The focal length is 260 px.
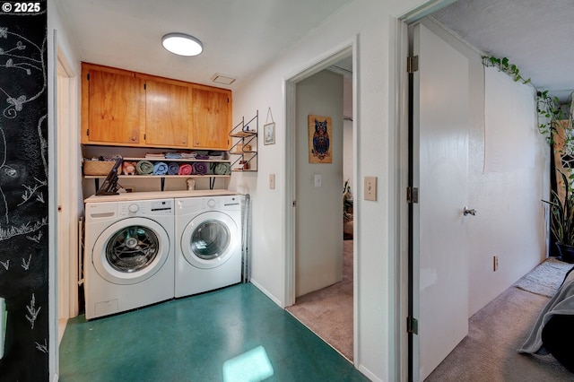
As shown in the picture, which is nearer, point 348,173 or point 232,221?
point 232,221

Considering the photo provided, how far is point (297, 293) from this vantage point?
99.2 inches

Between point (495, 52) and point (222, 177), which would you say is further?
point (222, 177)

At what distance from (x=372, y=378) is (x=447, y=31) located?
2291 mm

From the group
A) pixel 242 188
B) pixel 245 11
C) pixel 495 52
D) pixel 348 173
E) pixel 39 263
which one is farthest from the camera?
pixel 348 173

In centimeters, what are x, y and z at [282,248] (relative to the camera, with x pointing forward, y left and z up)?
(230, 4, -51)

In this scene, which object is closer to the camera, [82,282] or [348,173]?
[82,282]

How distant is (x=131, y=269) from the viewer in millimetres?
2303

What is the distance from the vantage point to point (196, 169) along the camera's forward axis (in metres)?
3.16

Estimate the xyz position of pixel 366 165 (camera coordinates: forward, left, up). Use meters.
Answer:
(1.52, -0.46, 0.15)

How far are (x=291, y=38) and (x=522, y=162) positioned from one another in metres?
2.70

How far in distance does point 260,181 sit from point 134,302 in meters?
1.56

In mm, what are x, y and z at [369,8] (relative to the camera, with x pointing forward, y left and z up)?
(1479, -473, 1041)

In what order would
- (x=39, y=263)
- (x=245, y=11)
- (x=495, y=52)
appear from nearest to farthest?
(x=39, y=263), (x=245, y=11), (x=495, y=52)

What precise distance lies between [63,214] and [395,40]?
2673 millimetres

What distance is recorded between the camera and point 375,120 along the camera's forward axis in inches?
57.3

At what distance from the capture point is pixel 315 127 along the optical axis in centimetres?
259

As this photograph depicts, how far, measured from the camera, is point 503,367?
1580 millimetres

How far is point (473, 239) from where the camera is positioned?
2.06 metres

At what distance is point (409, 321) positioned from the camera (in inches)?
56.3

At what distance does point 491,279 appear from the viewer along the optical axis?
7.64ft

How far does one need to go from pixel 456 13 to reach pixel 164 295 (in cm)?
315

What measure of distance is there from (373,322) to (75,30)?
9.36 feet
